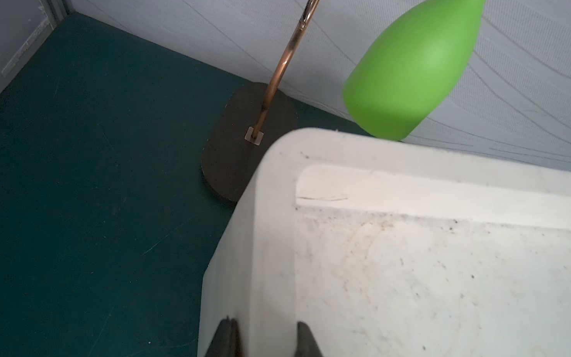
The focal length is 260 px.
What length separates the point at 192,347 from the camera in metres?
0.280

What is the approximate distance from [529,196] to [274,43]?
1.282 ft

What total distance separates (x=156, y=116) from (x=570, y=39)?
566 millimetres

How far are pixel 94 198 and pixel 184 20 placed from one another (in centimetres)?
29.4

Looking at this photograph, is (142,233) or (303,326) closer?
(303,326)

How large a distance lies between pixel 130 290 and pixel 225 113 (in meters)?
0.263

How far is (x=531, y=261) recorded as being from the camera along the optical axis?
15.9cm

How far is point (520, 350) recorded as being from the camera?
134 millimetres

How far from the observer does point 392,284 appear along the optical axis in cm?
12.4

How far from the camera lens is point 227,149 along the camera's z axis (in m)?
0.379

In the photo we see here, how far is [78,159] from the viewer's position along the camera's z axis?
0.321 metres

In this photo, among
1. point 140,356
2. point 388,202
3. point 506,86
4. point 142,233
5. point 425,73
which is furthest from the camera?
point 506,86

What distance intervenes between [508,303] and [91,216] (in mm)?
389

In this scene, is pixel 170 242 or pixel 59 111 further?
pixel 59 111

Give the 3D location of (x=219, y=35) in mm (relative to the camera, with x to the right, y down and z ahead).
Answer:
(-111, -220, 432)

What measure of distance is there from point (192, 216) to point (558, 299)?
0.335 m

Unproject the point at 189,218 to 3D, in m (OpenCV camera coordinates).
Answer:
(-0.130, 0.051, 0.338)

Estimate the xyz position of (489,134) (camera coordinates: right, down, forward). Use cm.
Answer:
(37.3, -7.5, 51.5)

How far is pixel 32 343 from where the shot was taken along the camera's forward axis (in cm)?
23.5

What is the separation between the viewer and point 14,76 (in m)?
0.344

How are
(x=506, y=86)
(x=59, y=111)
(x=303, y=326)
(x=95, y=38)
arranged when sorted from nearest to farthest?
1. (x=303, y=326)
2. (x=59, y=111)
3. (x=95, y=38)
4. (x=506, y=86)

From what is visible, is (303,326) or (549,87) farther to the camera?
(549,87)

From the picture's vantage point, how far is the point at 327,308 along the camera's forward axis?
109 millimetres
